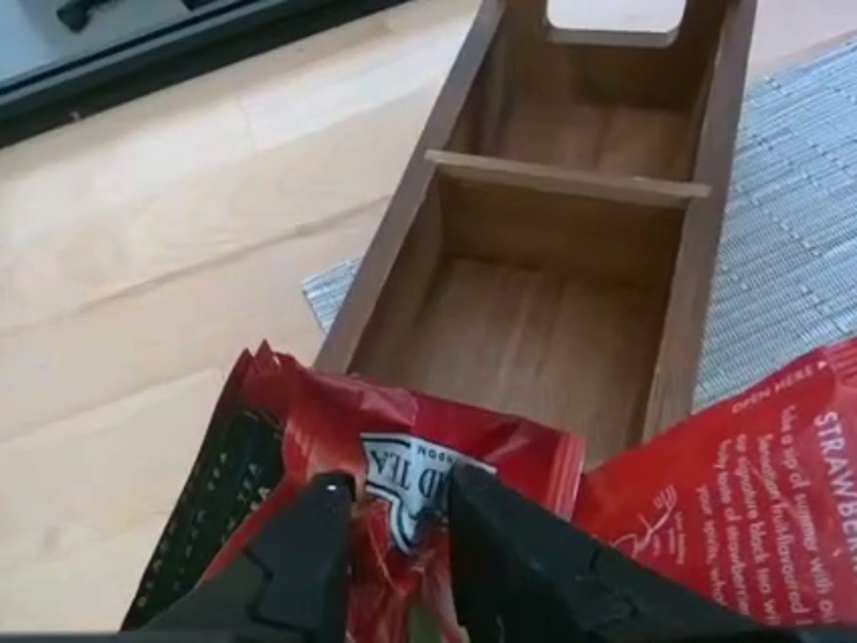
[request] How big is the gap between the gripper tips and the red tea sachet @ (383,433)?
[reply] 0.4 in.
